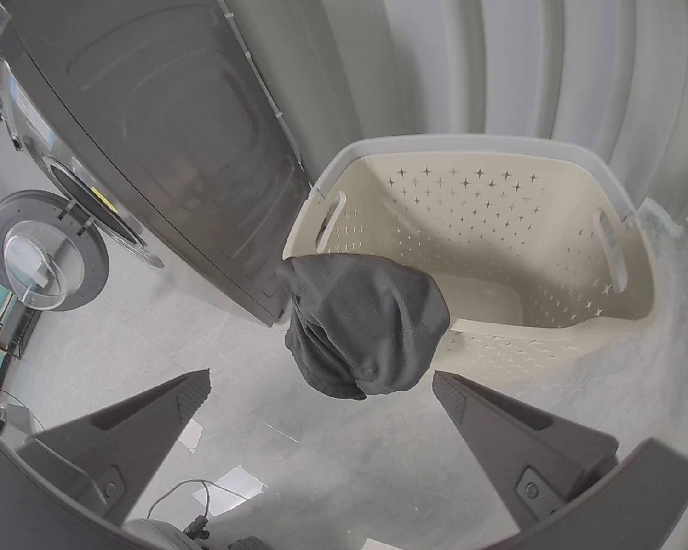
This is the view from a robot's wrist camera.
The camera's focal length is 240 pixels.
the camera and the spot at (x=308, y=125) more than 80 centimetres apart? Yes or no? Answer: No
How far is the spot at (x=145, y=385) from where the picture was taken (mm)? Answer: 619 millimetres
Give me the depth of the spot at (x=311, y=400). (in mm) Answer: 504 millimetres
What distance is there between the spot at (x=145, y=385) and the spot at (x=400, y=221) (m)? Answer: 0.934 metres
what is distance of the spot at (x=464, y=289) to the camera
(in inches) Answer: 19.2 inches
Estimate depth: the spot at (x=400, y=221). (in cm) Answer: 42.0 centimetres
